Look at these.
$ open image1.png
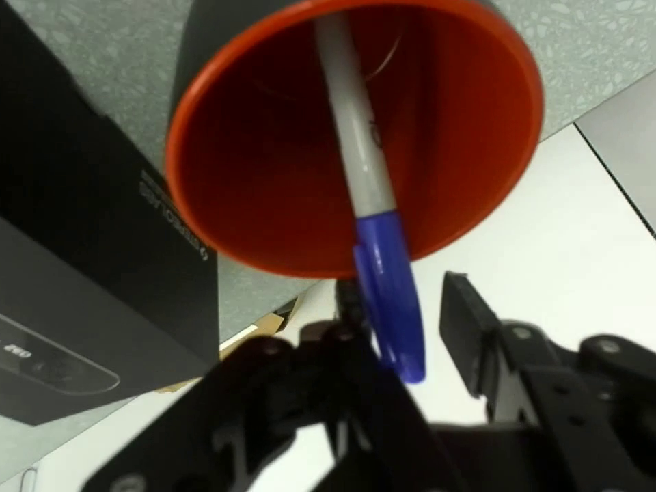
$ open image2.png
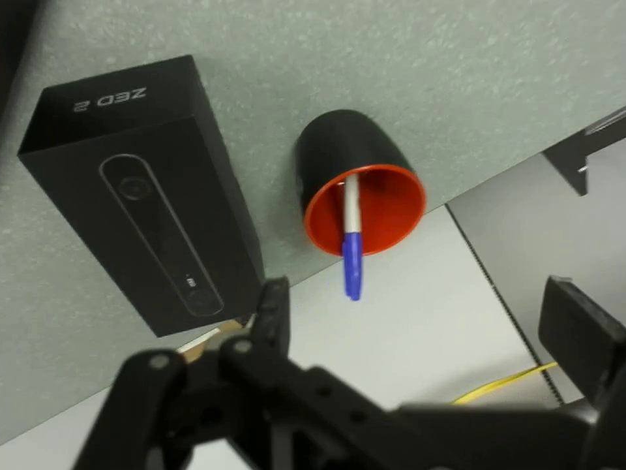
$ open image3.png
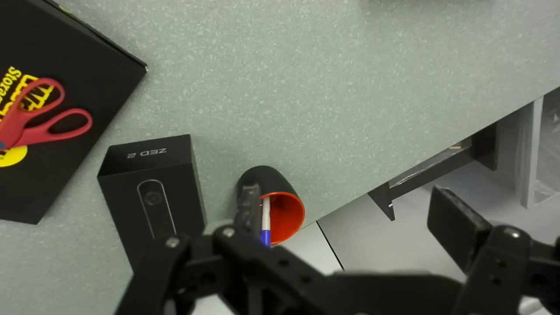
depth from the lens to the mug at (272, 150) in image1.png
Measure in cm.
The camera is separated from the mug at (272, 150) in image1.png by 17.2 cm.
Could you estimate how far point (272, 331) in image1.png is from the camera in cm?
The z-distance from the camera to point (272, 331) in image1.png is 67.6 cm.
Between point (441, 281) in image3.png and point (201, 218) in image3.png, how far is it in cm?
A string stretched from point (201, 218) in image3.png to point (441, 281) in image3.png would measure 35.3 cm.
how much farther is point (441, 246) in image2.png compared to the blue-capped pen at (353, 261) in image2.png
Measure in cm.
The extra depth of point (441, 246) in image2.png over the blue-capped pen at (353, 261) in image2.png is 45.6 cm.
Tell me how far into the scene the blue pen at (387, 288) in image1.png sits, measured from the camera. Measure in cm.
Measured from the camera, the blue pen at (387, 288) in image1.png is 13.7 cm away.
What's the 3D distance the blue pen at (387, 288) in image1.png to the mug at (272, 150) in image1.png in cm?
Taking depth into account, the blue pen at (387, 288) in image1.png and the mug at (272, 150) in image1.png are 6.7 cm apart.
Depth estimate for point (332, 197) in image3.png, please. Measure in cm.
The depth at point (332, 197) in image3.png is 55.7 cm.
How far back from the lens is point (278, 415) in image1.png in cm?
In camera coordinates, point (278, 415) in image1.png has a depth of 11.6 cm.
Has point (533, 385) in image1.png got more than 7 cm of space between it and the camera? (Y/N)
Y
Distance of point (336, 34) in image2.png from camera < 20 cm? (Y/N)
N
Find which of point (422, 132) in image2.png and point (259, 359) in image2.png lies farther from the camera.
Out of point (422, 132) in image2.png and point (259, 359) in image2.png, the one further from the camera is point (422, 132) in image2.png.
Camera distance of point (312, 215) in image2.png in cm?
From where the picture was taken, point (312, 215) in image2.png is about 35.9 cm away.
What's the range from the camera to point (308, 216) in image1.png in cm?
The depth of point (308, 216) in image1.png is 16.4 cm.
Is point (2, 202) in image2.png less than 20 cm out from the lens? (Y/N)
N
